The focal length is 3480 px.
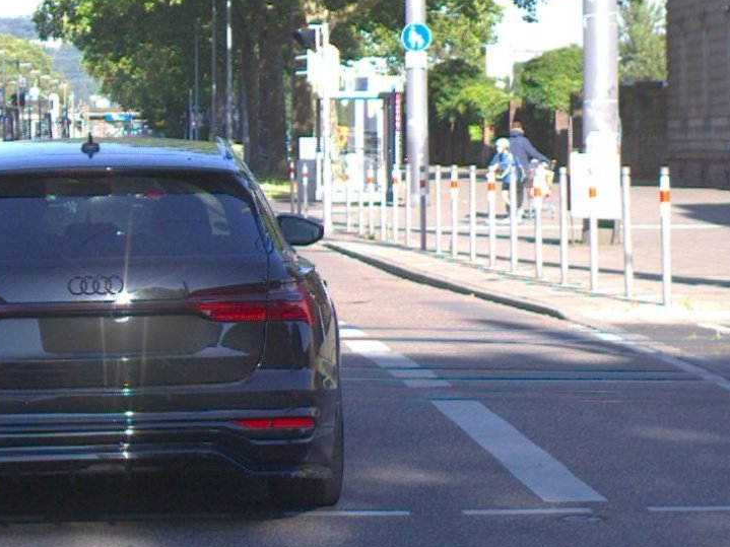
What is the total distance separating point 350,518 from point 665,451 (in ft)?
9.82

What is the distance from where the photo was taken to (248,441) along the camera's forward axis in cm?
1215

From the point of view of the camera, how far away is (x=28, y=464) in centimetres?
1211

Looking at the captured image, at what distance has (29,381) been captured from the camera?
39.6 ft

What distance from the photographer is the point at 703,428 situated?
16.6 m

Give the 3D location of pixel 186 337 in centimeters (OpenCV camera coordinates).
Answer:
(-62, 22, 1211)

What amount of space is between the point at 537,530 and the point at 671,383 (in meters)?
6.65

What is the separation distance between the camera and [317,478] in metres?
12.2

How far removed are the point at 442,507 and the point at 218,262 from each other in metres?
1.91

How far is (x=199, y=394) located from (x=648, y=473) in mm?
3111

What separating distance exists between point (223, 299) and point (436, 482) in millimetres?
2392

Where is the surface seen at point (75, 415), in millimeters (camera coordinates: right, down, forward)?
(-998, 489, 12015)

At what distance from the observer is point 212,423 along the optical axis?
39.8ft

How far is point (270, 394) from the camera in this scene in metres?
12.1

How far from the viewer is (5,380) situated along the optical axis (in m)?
12.0

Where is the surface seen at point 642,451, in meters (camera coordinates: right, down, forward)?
(1.23, 0.78, 15.60)

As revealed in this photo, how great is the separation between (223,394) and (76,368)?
1.71 ft

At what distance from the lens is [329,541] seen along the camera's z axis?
40.6 ft
